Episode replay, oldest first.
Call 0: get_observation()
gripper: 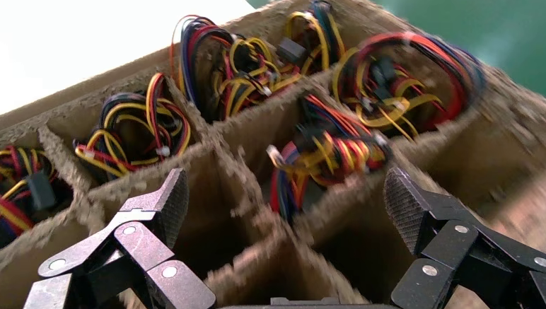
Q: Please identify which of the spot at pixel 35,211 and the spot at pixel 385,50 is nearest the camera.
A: spot at pixel 35,211
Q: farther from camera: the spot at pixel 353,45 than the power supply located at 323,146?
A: Yes.
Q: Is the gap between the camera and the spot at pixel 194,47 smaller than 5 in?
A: No.
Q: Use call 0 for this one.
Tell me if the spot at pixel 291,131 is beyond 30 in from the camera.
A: No.
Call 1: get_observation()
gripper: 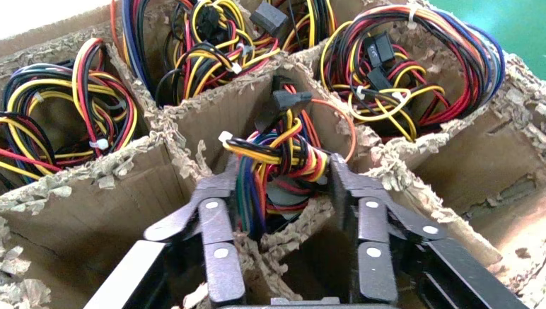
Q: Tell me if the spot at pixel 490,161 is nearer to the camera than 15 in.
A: Yes.
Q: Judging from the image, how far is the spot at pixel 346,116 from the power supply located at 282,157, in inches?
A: 3.0
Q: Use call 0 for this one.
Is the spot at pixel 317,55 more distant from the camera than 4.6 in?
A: Yes.
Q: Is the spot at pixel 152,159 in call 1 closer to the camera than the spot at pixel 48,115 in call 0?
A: Yes.
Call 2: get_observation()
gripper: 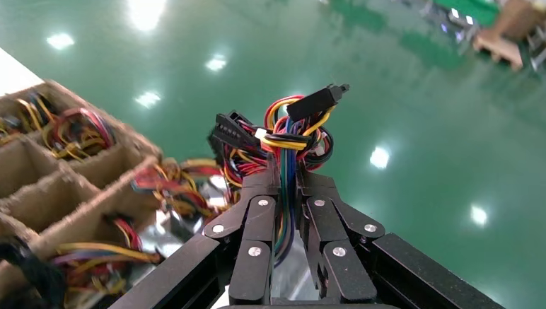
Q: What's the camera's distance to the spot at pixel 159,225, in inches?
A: 17.4
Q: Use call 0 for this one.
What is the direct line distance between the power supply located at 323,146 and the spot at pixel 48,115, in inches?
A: 7.7
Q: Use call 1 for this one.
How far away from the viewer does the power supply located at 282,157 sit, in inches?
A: 5.2
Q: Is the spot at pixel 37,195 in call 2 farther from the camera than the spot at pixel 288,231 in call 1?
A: Yes.
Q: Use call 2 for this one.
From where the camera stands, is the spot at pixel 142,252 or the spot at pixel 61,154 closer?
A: spot at pixel 142,252
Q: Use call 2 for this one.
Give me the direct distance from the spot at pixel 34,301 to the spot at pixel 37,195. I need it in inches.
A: 5.9
